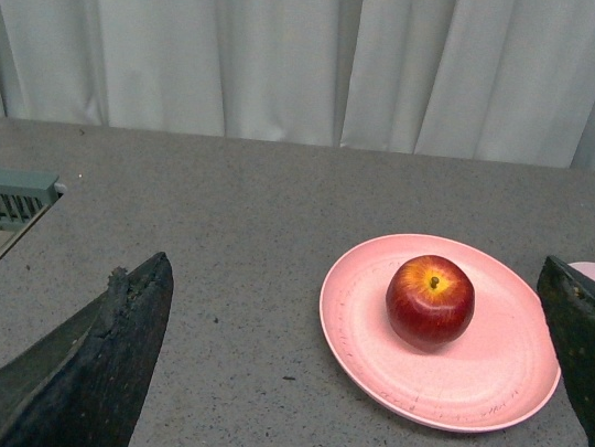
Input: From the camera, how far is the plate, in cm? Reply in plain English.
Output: I'd estimate 42.4 centimeters.
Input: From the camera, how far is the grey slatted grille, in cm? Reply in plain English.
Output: I'd estimate 61.0 centimeters.
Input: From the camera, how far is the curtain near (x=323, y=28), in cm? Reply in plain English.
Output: I'd estimate 63.5 centimeters.
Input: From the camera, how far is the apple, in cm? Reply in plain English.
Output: I'd estimate 37.9 centimeters.
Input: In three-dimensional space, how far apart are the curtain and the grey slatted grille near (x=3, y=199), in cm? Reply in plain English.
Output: Estimated: 51.2 centimeters.
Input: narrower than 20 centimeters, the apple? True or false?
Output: true
